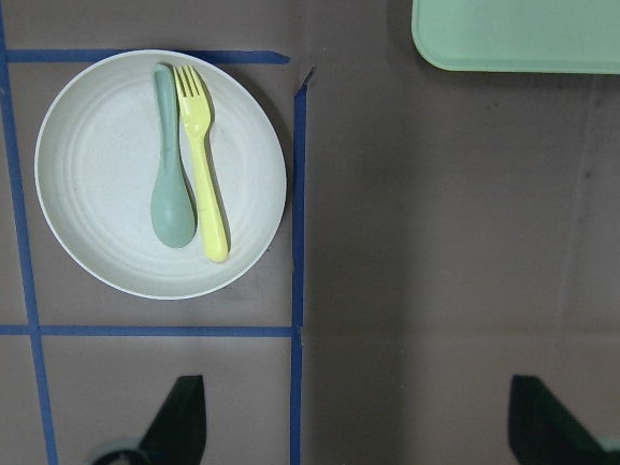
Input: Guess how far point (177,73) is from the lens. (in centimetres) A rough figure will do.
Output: 39 centimetres
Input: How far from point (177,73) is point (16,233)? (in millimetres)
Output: 199 millimetres
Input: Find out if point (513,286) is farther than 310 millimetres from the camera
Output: yes
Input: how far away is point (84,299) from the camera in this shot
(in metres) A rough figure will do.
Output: 0.44 metres
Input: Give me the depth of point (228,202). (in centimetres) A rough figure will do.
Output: 43 centimetres
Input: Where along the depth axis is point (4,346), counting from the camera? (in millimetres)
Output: 453 millimetres
